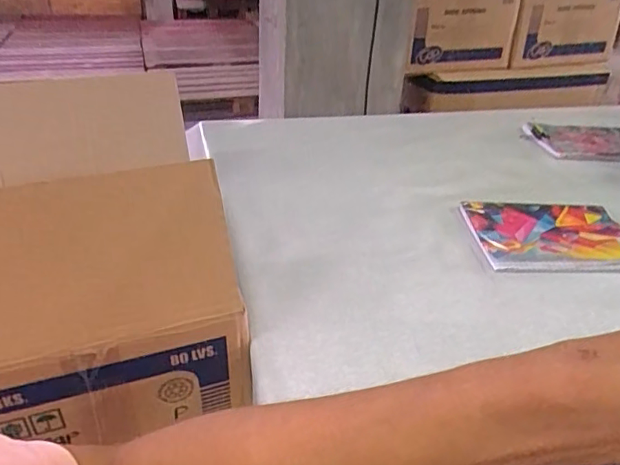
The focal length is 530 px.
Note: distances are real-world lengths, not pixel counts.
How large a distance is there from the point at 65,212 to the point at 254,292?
0.21m

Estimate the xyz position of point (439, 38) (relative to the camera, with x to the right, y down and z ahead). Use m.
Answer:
(0.259, -0.390, 1.087)

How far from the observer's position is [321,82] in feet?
3.43

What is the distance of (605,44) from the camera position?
114.2cm

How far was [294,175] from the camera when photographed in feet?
2.64

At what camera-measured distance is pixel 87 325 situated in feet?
1.42

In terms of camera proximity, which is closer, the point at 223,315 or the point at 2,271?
the point at 2,271

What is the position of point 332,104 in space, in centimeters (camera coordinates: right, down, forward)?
(4.3, -25.2, 105.8)

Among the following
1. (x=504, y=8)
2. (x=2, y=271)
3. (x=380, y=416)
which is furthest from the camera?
(x=504, y=8)

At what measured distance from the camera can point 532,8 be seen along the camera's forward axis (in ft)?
3.60

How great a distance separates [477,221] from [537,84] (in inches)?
24.32

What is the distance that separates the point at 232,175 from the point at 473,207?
350 mm

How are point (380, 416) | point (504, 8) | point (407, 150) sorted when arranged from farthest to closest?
1. point (504, 8)
2. point (407, 150)
3. point (380, 416)

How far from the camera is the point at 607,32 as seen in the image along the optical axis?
1150mm

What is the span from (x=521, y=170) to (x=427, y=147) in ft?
0.49

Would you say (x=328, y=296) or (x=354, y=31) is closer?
(x=328, y=296)

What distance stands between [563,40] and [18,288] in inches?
45.06

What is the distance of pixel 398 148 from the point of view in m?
0.88

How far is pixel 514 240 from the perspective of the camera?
0.67 m

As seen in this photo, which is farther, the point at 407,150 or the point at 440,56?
the point at 440,56

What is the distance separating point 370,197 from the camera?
29.79 inches

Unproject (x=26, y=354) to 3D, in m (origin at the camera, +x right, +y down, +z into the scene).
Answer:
(-0.230, 0.099, 0.421)

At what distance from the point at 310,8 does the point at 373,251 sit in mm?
552
